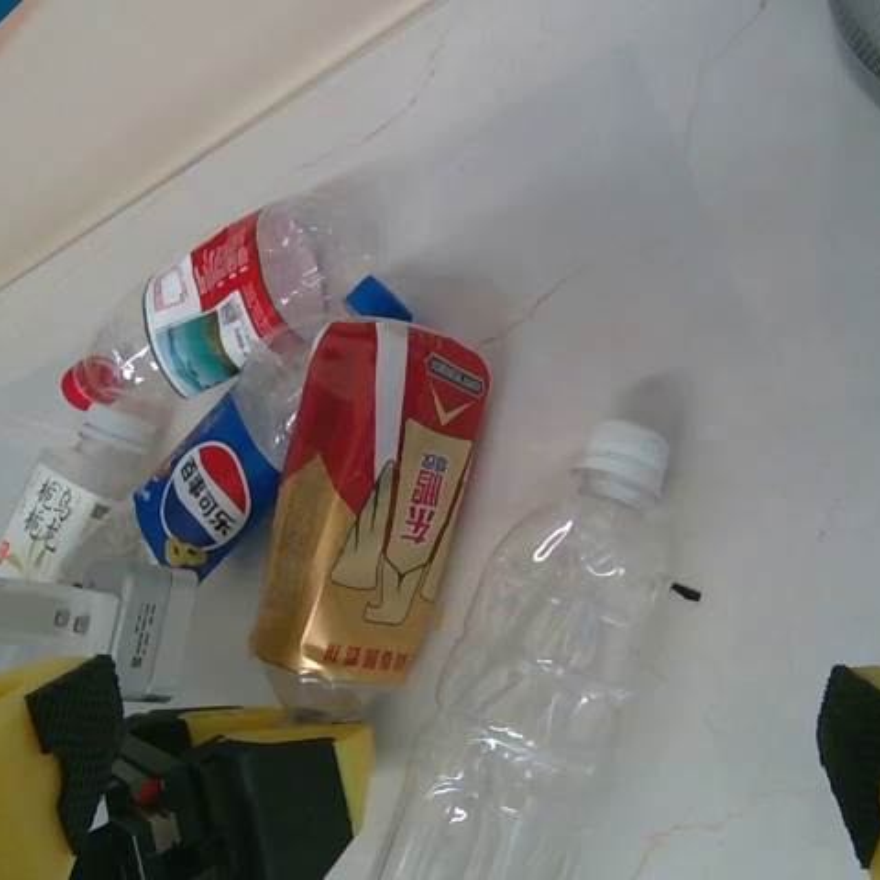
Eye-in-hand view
- TCP to the Pepsi-labelled bottle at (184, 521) along tool axis (cm): 21.7
- TCP lateral offset to the Pepsi-labelled bottle (cm; positive means right): -13.5
